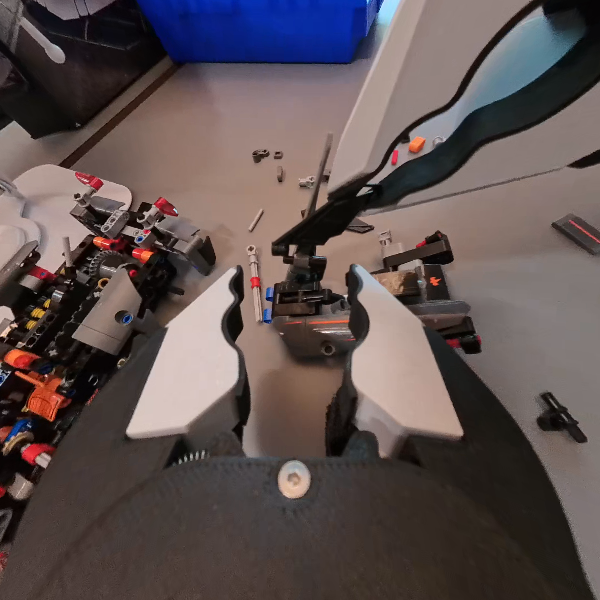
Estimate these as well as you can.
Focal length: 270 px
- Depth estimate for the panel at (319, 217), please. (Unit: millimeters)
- roughly 115 mm
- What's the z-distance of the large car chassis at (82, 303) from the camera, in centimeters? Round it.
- roughly 16 cm
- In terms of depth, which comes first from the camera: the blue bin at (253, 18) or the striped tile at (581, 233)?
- the striped tile
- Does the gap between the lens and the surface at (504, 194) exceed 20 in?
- no
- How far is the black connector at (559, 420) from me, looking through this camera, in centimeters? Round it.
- roughly 14 cm
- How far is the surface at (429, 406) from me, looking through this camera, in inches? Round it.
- roughly 3 in
